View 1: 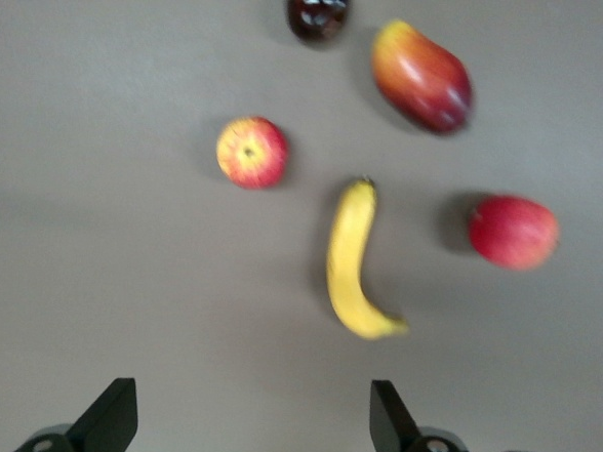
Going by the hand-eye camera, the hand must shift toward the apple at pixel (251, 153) up.
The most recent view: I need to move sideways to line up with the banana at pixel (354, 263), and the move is 4 inches right.
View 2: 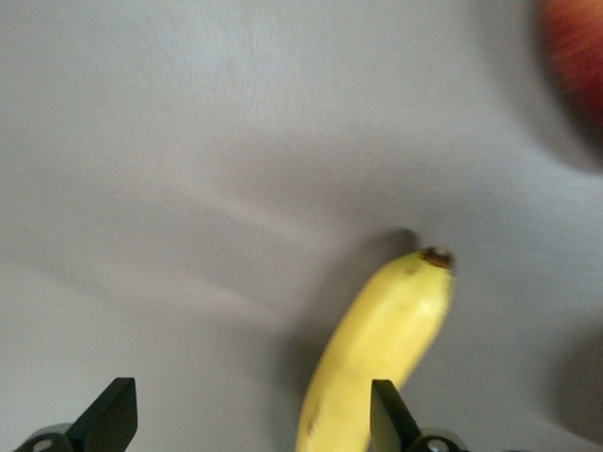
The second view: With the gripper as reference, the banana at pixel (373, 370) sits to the right.
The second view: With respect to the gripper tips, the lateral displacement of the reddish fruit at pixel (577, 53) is 5 inches right.
